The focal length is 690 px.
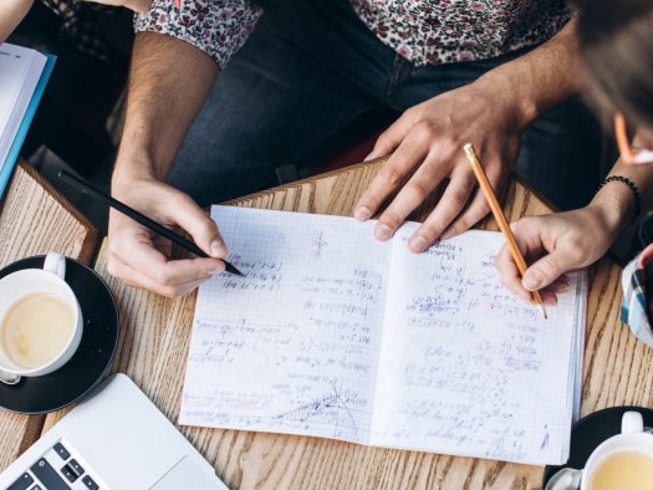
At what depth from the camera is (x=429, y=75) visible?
1161 millimetres

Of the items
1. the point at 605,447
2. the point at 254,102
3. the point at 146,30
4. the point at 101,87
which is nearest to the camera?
the point at 605,447

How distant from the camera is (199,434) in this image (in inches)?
31.7

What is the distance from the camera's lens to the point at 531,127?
1.15m

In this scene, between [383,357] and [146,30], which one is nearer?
[383,357]

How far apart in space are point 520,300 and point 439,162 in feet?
0.67

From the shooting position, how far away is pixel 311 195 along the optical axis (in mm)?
869

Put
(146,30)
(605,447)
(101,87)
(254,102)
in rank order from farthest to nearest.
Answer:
(101,87), (254,102), (146,30), (605,447)

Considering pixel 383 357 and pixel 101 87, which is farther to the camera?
pixel 101 87

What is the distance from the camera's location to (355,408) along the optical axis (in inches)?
31.5

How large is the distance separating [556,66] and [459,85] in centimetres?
19

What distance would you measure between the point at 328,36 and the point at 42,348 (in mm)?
729

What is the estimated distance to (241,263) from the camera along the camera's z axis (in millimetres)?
840

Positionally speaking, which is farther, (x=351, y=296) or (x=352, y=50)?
(x=352, y=50)

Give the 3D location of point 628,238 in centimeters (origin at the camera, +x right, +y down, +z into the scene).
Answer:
(55, -1, 127)

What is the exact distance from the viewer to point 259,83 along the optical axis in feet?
3.94

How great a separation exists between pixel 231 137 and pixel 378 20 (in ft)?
1.03

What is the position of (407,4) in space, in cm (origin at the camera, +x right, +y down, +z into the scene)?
(12, -36, 104)

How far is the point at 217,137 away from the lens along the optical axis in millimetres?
1193

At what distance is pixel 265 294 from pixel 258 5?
1.83ft

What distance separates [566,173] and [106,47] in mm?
887

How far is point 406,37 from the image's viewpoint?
114 cm

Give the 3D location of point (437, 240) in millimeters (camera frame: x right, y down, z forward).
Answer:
(135, -5, 847)
